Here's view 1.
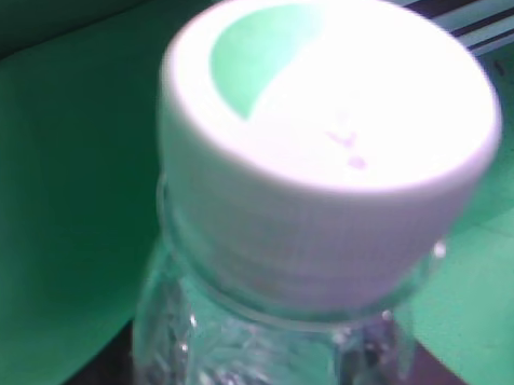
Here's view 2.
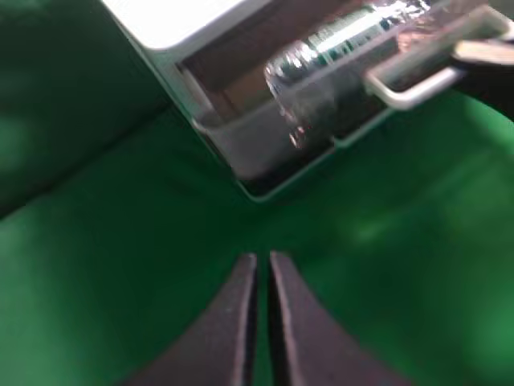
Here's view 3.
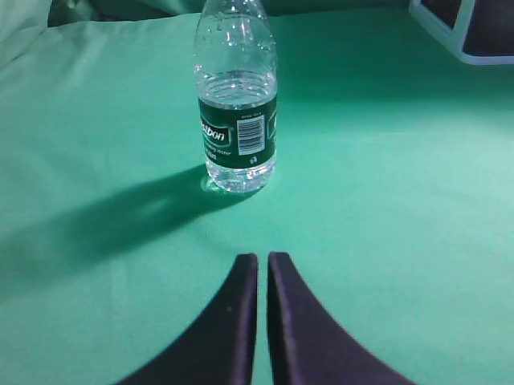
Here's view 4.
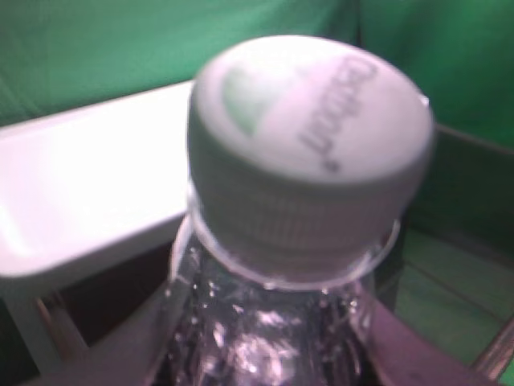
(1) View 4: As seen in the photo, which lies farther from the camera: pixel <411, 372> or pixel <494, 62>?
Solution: pixel <494, 62>
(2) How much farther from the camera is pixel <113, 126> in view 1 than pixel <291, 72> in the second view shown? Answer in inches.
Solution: 5.7
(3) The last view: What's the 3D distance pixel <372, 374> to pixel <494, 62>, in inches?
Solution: 21.8
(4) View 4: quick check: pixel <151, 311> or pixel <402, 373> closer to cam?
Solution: pixel <402, 373>
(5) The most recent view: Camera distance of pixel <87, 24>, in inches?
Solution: 18.7
